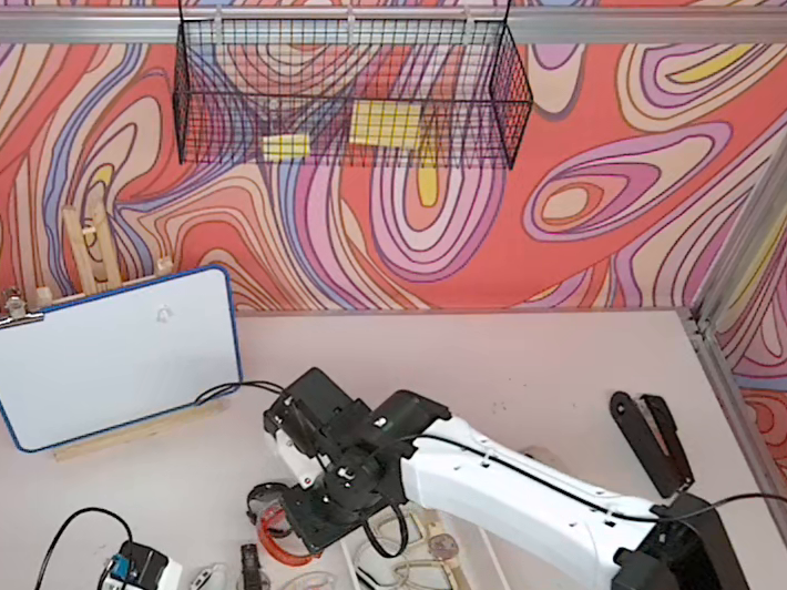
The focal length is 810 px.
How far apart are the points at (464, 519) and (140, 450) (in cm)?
55.4
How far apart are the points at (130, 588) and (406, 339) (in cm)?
76.7
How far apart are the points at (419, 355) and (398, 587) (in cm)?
44.0
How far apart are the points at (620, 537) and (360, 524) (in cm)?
30.8
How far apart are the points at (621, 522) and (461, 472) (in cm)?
11.4
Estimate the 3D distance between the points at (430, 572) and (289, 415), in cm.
34.0
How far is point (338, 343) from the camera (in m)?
1.269
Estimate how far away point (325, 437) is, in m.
0.694
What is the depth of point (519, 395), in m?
1.124
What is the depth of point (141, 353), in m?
0.914
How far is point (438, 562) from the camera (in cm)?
94.5
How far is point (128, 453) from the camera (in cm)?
107.2
